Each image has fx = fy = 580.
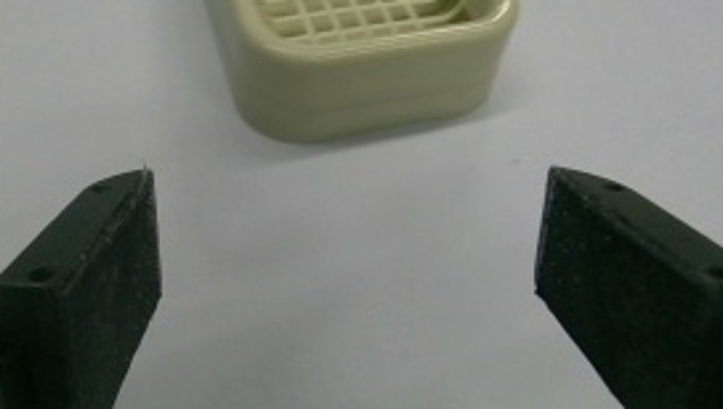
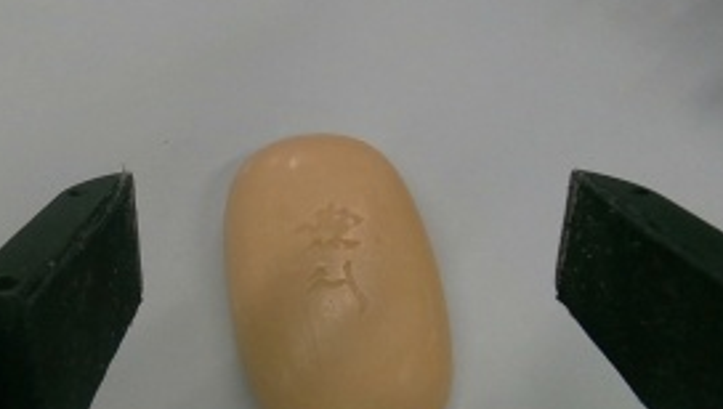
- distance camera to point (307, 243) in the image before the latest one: 6 inches
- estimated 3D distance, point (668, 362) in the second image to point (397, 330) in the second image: 3 inches
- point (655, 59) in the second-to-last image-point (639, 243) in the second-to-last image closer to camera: point (639, 243) in the second-to-last image
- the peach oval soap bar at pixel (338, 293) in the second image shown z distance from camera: 6 inches
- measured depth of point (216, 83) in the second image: 8 inches
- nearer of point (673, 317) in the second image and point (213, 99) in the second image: point (673, 317) in the second image
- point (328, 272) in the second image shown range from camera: 6 inches
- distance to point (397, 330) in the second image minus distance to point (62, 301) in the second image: 3 inches
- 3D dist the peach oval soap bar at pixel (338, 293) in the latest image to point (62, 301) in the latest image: 3 inches
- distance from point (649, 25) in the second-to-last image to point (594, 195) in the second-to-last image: 7 inches
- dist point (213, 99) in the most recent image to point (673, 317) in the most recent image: 6 inches
